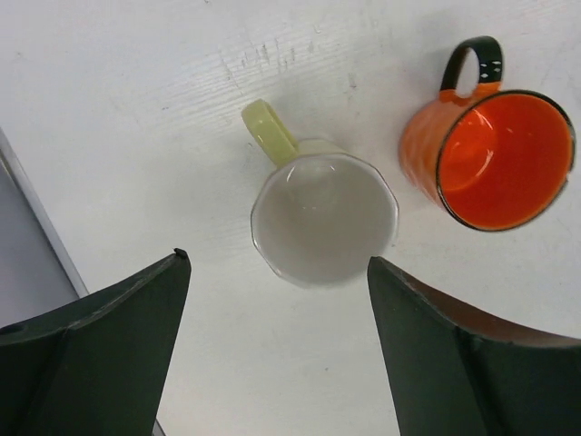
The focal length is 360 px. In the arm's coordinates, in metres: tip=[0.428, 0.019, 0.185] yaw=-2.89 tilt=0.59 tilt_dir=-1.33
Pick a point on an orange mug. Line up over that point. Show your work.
Orange mug: pixel (489, 155)
Where the gripper would land: (281, 216)
Error right in the image ≈ 0.171 m
Error up in the image ≈ 0.028 m
Image right, in the arm's axes = (cos(yaw), sin(yaw)) = (cos(-2.89), sin(-2.89)) = (-0.969, -0.249)
Image up, in the arm's axes = (-sin(yaw), cos(yaw)) = (0.249, -0.969)
Move = error right × image right + error up × image up = 0.171 × (-0.969, -0.249) + 0.028 × (0.249, -0.969) = (-0.159, -0.070) m
New position = tip + move = (0.428, 0.019) + (-0.159, -0.070) = (0.269, -0.051) m
Distance to move = √((-0.159)² + (-0.070)²) = 0.174 m
Lined up before the move (within 0.02 m)? 0.174 ≥ 0.02, so no
